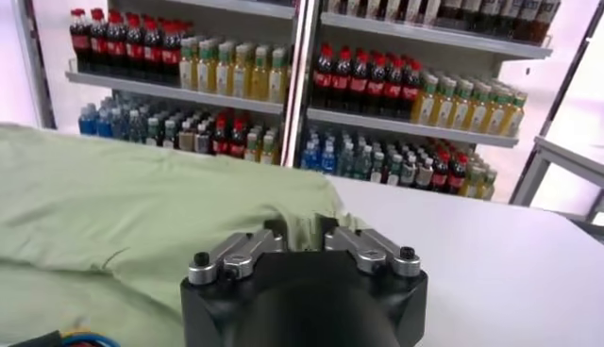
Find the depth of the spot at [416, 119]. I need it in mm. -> That's 1289 millimetres.
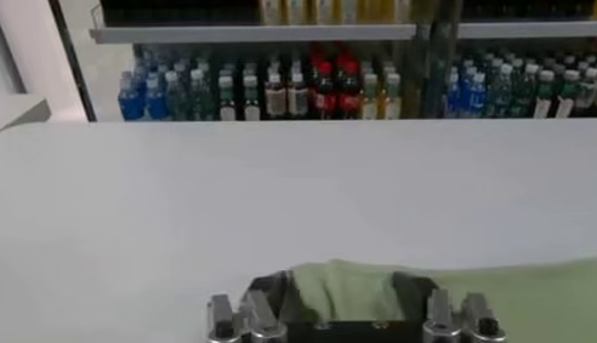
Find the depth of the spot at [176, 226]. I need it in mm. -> That's 250 millimetres.
